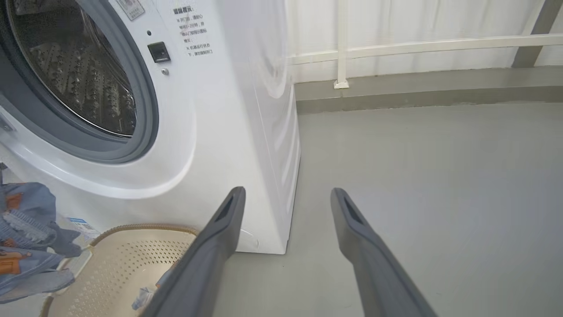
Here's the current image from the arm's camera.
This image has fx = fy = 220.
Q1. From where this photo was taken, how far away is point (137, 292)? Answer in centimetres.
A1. Approximately 49.0 centimetres.

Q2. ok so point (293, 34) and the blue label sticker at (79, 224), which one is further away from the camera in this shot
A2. I'd go with point (293, 34).

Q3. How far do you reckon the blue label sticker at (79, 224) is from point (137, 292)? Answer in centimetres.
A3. approx 23.9 centimetres

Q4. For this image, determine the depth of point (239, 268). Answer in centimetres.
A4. I'd estimate 50.2 centimetres.

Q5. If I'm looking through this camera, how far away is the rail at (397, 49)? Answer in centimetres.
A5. Looks like 90.1 centimetres.

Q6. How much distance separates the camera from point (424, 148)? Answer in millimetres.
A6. It's about 722 millimetres away.

